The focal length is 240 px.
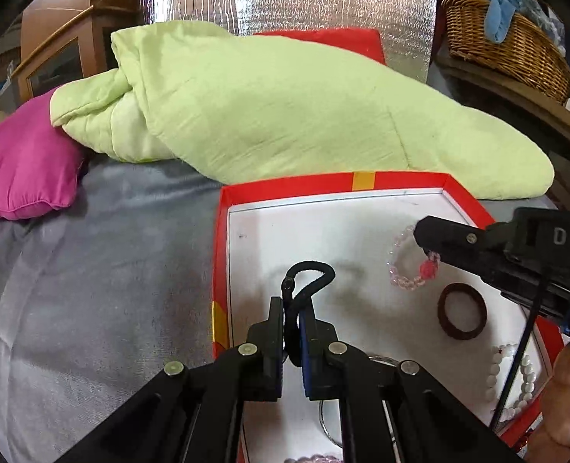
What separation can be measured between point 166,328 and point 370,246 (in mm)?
172

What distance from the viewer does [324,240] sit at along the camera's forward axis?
194mm

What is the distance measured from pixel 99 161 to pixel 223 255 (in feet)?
0.914

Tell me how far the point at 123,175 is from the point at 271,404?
316 millimetres

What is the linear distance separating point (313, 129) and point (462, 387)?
25.3 centimetres

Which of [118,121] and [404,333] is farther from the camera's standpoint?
[118,121]

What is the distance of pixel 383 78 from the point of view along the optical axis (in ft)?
0.681

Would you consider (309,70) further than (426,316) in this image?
Yes

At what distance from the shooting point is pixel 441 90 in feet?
2.254

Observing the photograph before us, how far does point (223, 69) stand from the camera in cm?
18.1

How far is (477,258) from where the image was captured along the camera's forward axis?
0.269 ft

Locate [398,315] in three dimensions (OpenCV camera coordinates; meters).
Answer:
(0.079, 0.057, 0.143)

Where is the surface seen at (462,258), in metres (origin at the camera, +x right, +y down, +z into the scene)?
(0.087, 0.012, 0.091)

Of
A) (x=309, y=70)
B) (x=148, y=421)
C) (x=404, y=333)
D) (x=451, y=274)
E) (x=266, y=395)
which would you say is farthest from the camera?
(x=309, y=70)

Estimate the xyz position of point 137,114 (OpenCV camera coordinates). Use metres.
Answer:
(-0.154, -0.124, 0.188)

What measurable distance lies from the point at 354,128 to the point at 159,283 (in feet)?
0.764

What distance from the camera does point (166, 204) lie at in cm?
25.4

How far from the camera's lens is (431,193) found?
0.238 meters

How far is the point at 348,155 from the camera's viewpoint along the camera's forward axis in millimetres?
234

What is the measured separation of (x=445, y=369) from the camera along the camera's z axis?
109mm

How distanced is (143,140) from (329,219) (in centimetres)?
21.5

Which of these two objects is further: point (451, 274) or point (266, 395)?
point (451, 274)

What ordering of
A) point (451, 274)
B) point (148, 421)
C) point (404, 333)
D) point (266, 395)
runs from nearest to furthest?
point (148, 421) → point (266, 395) → point (404, 333) → point (451, 274)
